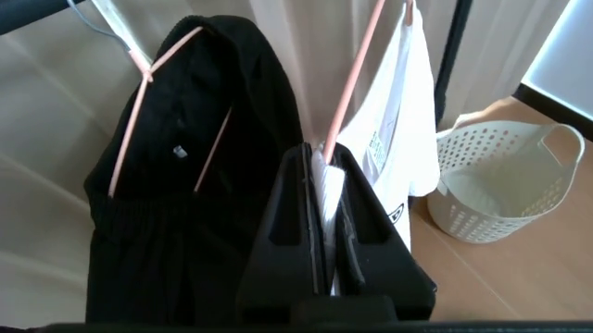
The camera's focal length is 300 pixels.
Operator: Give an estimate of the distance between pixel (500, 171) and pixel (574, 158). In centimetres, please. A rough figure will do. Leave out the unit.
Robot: 28
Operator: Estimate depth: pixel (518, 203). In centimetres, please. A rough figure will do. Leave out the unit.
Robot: 110
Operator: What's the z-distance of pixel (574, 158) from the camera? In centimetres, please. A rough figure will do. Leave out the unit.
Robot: 88
